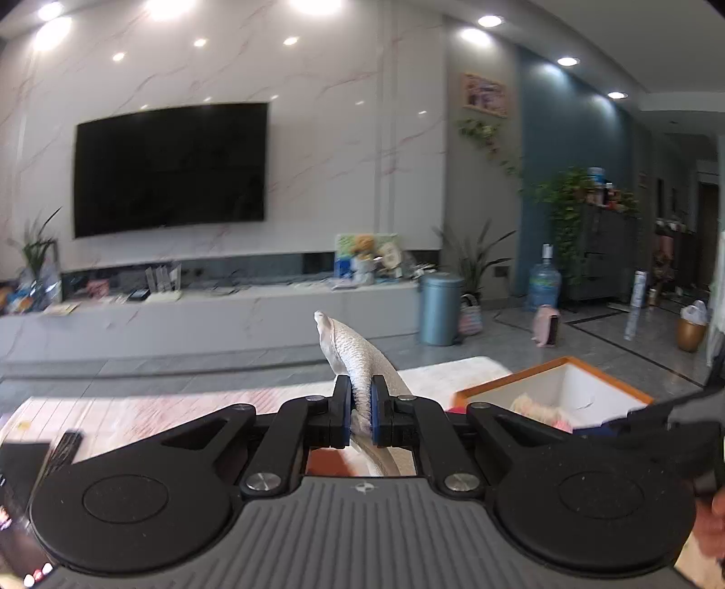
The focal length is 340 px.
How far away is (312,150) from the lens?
71.85 inches

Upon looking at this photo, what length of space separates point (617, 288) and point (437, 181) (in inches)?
90.58

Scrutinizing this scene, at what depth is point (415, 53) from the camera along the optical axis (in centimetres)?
183.0

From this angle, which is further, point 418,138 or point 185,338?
point 418,138

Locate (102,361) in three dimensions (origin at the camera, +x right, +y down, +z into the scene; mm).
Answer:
(-1470, 330, 1463)

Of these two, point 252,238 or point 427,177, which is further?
point 427,177

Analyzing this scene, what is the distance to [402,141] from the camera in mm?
1987

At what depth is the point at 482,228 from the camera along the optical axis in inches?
92.88

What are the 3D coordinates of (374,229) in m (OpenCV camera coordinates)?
(0.069, -0.459, 2.092)

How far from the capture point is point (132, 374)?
1.401 meters

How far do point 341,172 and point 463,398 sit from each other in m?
1.751

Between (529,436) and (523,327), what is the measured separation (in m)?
2.403

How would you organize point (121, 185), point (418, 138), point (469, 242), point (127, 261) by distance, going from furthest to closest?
point (469, 242), point (418, 138), point (127, 261), point (121, 185)

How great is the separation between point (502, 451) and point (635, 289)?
3.942m

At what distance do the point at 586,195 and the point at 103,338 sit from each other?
363.7 cm

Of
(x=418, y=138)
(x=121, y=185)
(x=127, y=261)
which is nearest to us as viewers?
(x=121, y=185)

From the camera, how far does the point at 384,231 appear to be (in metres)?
2.116

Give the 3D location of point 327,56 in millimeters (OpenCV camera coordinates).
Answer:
(-222, -1515, 1671)

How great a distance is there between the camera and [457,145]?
2.130m

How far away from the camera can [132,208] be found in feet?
4.846

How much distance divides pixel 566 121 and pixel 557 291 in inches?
63.89

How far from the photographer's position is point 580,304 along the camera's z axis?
2.752 metres

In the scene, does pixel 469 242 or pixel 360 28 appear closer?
pixel 360 28
